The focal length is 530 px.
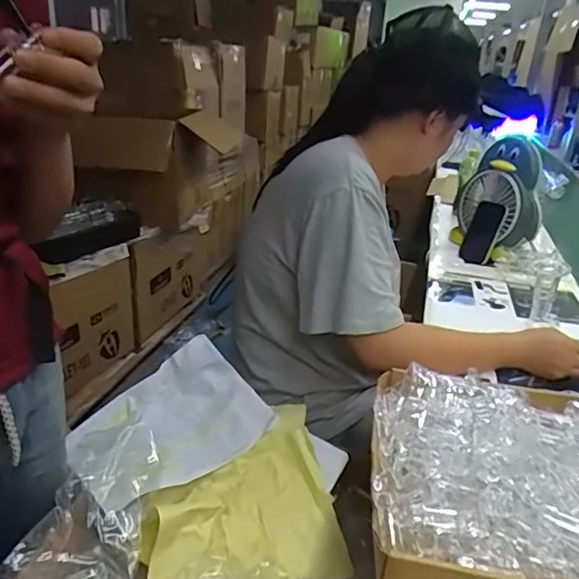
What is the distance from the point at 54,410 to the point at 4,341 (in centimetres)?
16.5

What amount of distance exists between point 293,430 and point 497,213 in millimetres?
846

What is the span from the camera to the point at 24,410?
640 mm

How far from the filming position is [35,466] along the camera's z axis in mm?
694

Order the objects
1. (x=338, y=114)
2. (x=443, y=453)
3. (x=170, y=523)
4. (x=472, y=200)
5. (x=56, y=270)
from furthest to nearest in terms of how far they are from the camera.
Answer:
(x=56, y=270) → (x=472, y=200) → (x=338, y=114) → (x=170, y=523) → (x=443, y=453)

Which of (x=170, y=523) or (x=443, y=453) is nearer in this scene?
(x=443, y=453)

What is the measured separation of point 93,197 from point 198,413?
1.56m

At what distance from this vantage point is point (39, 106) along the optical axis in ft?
1.50

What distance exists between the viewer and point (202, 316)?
2459 mm

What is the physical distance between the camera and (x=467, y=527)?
50.6 centimetres

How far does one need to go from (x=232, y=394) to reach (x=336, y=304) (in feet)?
0.75

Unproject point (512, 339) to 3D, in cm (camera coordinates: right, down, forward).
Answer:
(35.2, 7.8, 84.4)

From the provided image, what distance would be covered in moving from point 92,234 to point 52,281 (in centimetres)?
23.4

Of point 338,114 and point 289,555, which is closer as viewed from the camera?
point 289,555

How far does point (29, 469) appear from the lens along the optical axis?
0.69 metres

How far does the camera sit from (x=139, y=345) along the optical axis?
2128mm

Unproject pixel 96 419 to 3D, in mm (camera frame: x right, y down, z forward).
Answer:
(-308, 207, 854)

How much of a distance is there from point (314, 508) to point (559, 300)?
28.42 inches

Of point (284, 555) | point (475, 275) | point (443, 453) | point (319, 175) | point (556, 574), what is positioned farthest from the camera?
point (475, 275)

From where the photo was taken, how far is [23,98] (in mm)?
435

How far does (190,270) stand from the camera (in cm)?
252.8

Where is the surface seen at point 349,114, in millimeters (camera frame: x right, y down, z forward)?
(100, -292, 891)
